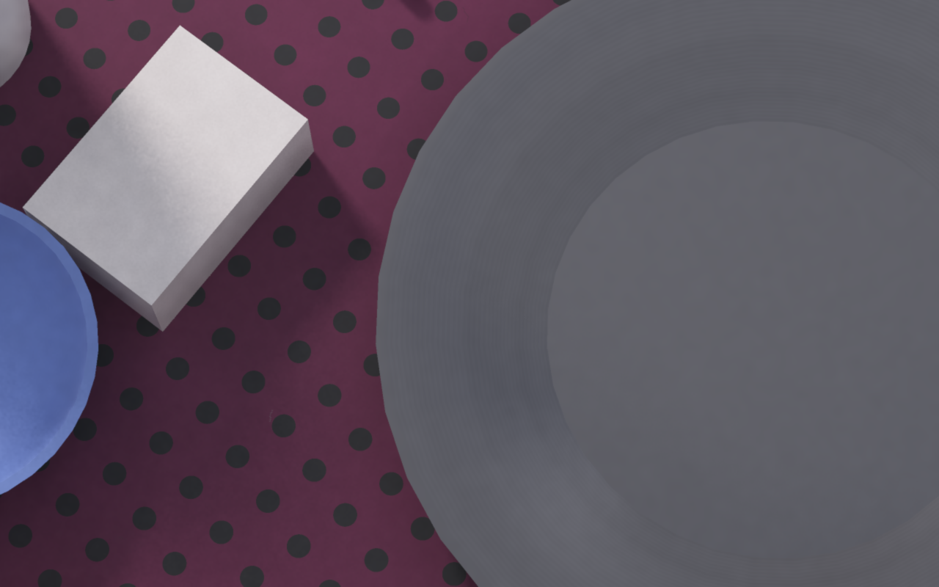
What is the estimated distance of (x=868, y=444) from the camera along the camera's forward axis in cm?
74.5

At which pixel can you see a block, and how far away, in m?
(172, 177), 0.746 m

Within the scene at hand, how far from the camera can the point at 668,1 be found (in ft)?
2.530

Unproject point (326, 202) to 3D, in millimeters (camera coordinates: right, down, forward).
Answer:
(-41, -26, 771)

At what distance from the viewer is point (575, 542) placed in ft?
2.397

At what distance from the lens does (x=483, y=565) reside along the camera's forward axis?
2.371 feet

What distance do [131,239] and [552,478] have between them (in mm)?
133

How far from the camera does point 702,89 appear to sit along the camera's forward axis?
771mm

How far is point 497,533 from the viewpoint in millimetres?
728

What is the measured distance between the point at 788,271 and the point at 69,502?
0.211m

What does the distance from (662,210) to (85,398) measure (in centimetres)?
17.1

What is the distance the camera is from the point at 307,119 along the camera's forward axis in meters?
0.751

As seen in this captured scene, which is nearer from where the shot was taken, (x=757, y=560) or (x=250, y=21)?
(x=757, y=560)

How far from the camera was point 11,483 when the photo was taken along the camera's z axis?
72.3 centimetres

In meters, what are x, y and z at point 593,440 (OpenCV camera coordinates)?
(0.034, 0.041, 0.746)

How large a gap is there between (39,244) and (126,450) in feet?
0.204
